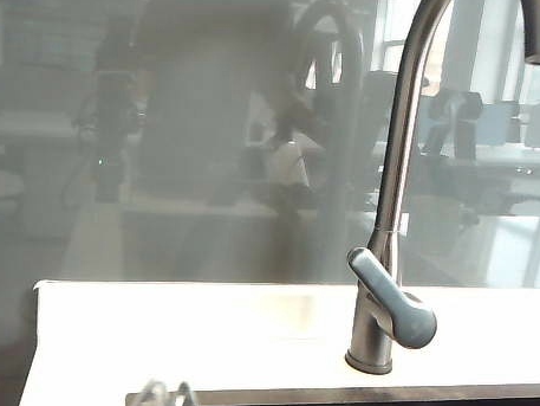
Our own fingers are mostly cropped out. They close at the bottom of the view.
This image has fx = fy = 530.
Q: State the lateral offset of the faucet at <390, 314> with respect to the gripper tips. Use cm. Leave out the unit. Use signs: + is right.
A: 15.3
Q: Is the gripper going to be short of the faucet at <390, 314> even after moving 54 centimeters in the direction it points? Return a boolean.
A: False
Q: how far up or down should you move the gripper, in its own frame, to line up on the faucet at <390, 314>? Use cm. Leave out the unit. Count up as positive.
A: -24.7
